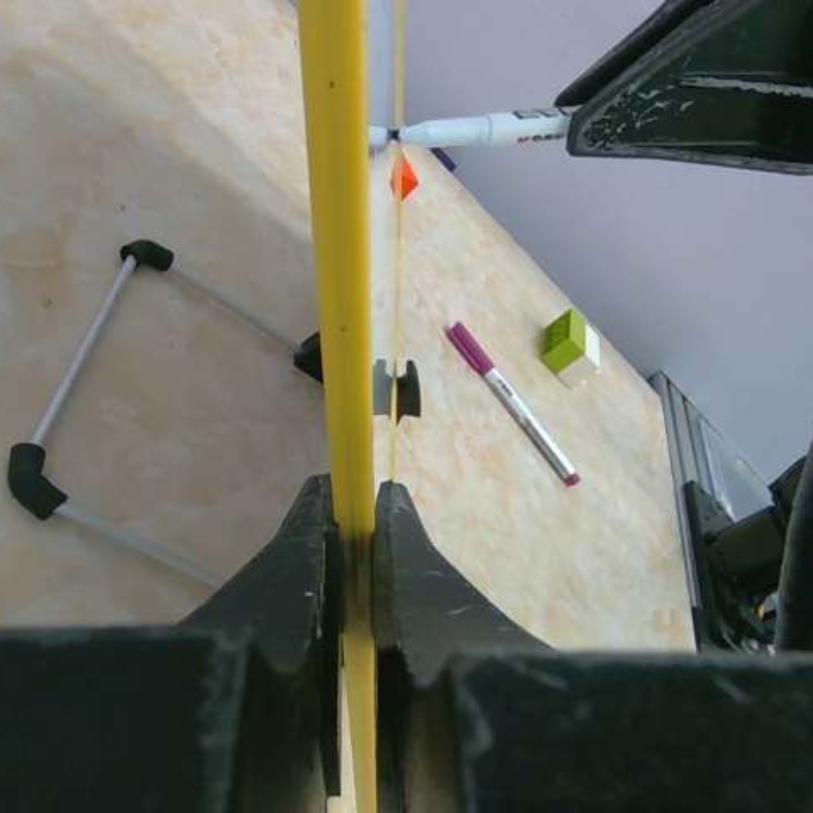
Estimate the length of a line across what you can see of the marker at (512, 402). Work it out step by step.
Actual size ≈ 14.1 cm
Opposite edges: (453, 327), (575, 483)
Size in pixels = √((575 − 453)² + (483 − 327)²) = 198 px
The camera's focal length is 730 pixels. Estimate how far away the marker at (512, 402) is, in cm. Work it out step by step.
Distance = focal length × actual size / size in pixels = 730 × 14.1 / 198 = 52.0 cm
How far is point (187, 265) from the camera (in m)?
0.361
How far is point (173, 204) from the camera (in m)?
0.382
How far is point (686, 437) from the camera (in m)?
0.787
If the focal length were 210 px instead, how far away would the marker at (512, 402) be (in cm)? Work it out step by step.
Distance = focal length × actual size / size in pixels = 210 × 14.1 / 198 = 15.0 cm
